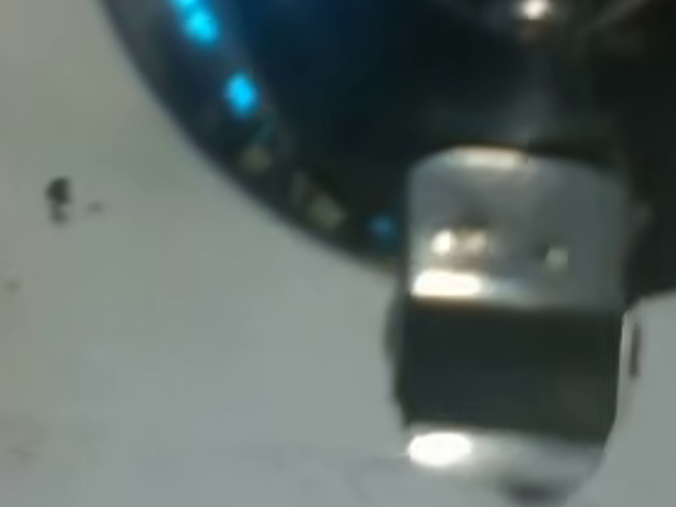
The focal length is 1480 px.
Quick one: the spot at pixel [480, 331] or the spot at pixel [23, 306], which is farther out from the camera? The spot at pixel [23, 306]
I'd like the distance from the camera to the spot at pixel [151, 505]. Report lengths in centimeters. About 24 centimeters
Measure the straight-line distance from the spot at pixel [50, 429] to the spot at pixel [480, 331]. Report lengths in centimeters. About 14 centimeters
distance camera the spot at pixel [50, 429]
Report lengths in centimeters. About 24 centimeters
